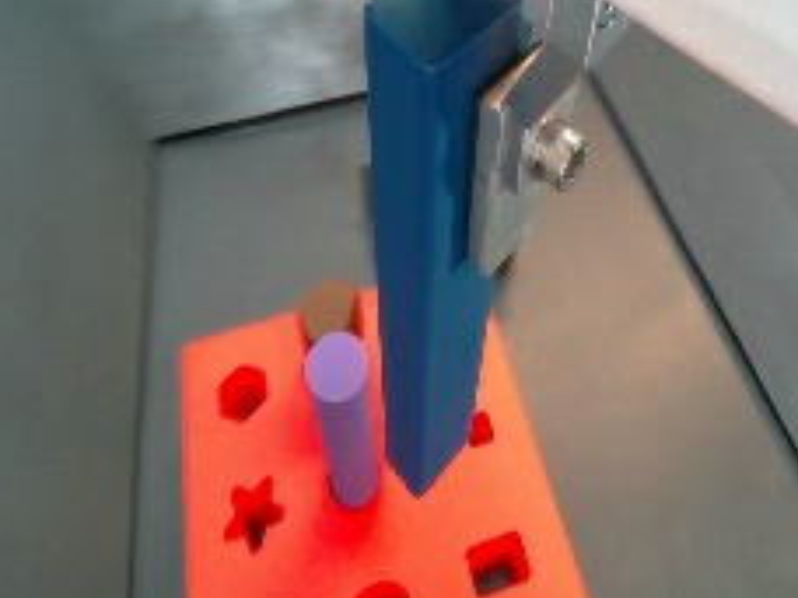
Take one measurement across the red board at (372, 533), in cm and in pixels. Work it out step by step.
Physical size: about 23.6 cm
Edge pixels: (186, 537), (560, 529)
Apparent size = sqrt((560 - 186)^2 + (537 - 529)^2) = 374 px
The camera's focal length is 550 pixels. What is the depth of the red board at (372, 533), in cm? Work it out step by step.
Depth = focal length * physical size / apparent size = 550 * 23.6 / 374 = 34.7 cm
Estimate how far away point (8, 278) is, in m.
0.395
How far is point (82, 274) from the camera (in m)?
0.444
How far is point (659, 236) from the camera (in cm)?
53.2
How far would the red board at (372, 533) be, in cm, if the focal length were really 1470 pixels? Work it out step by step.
Depth = focal length * physical size / apparent size = 1470 * 23.6 / 374 = 92.8 cm
